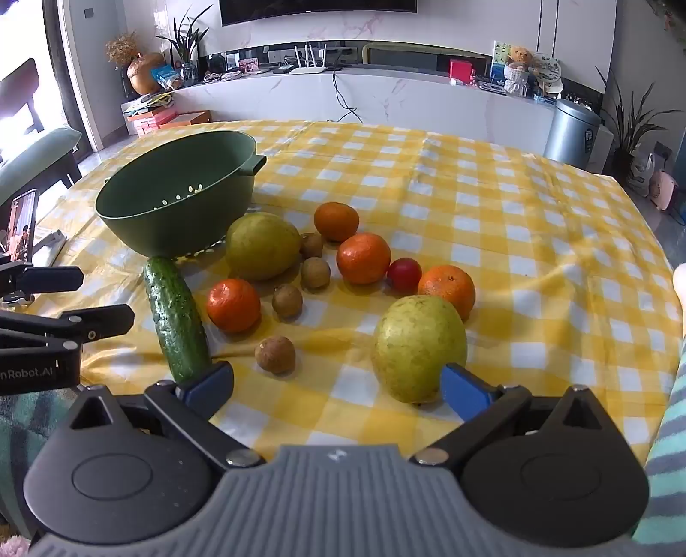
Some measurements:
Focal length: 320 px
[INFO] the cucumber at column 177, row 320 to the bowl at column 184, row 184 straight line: 10.2 in
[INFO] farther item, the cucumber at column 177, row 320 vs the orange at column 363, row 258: the orange
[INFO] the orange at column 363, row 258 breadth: 1.8 in
